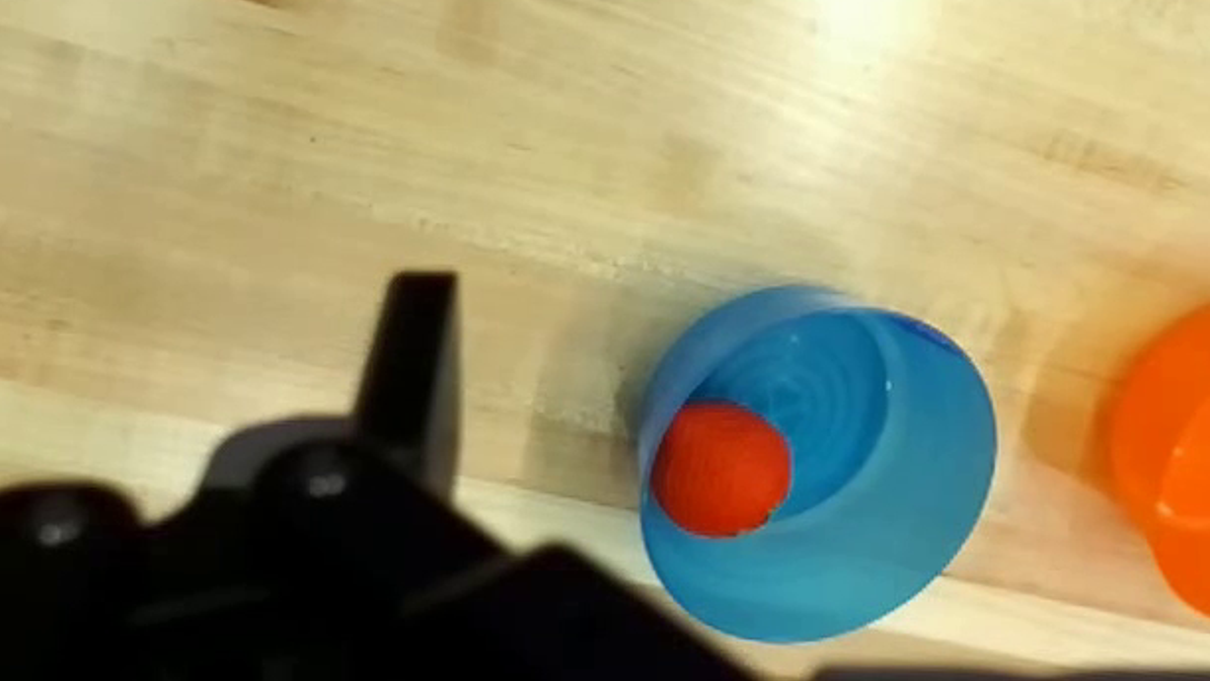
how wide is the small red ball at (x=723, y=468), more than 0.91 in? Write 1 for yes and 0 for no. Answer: 1
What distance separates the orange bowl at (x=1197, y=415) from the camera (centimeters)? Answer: 50.6 cm
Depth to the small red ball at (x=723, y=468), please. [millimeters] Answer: 448 mm
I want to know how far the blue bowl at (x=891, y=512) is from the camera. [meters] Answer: 0.500 m
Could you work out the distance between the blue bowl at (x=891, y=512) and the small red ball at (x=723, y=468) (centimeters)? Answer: 8.5 cm
